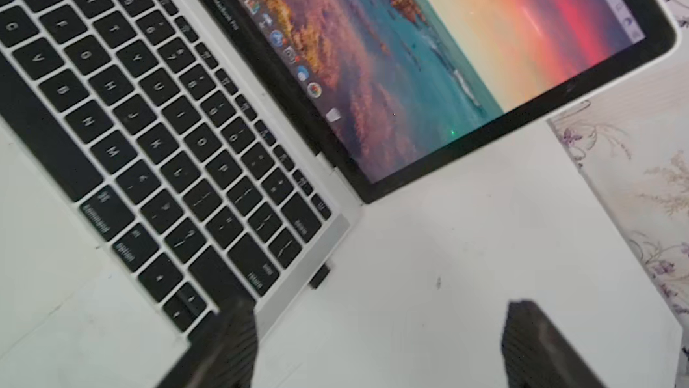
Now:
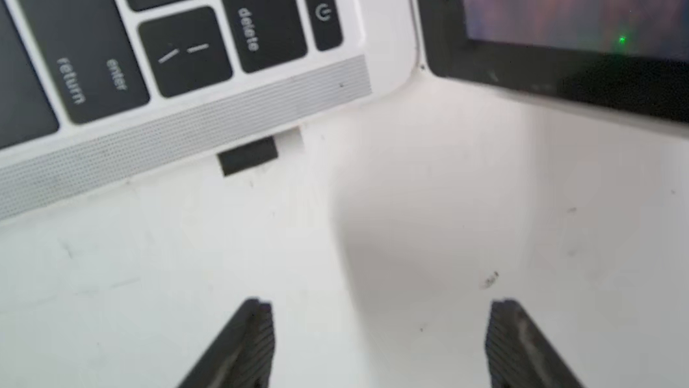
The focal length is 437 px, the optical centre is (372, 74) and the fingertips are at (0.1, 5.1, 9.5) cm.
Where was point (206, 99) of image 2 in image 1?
[298, 261]
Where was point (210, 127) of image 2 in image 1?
[303, 272]
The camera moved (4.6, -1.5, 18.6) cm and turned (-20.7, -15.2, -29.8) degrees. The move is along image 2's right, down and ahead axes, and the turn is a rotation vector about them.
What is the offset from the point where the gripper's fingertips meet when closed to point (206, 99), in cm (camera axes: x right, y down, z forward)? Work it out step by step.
In image 1: (298, 261)
Lens distortion: small, but non-square pixels can throw off triangulation
Depth: about 10.7 cm
Right of the camera = (x - centre x) * depth / focal length = (206 - 372) * 10.7 / 437 = -4.1 cm
Down from the camera = (y - centre y) * depth / focal length = (99 - 74) * 10.7 / 437 = 0.6 cm
From the fingertips = (right, down, depth) - fingertips = (-4.1, 0.6, 10.7) - (0.1, 5.1, 9.5) = (-4.2, -4.5, 1.2) cm
Would closing now pinch that exact spot? no
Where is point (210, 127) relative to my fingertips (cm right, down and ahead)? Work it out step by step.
In image 1: (303, 272)
Lens distortion: small
Corrected for the turn = (303, 272) rotated by (20.7, 15.2, 29.8) degrees = (375, 80)
Parallax in x = 375 - 210 = 165 px
Pixels from centre = 375 - 372 = 3 px
Depth = (focal length * move right - pixels from centre * move ahead) / parallax = (437 * 4.6 - 3 * 18.6) / 165 = (2010.2 - 55.8) / 165 = 1954.4 / 165 = 11.8 cm
Right of the camera = (x - centre x) * depth / focal length = (210 - 372) * 11.8 / 437 = -4.4 cm
Down from the camera = (y - centre y) * depth / focal length = (127 - 74) * 11.8 / 437 = 1.4 cm
From the fingertips = (right, down, depth) - fingertips = (-4.4, 1.4, 11.8) - (0.1, 5.1, 9.5) = (-4.5, -3.7, 2.3) cm
Would closing now pinch that exact spot? no
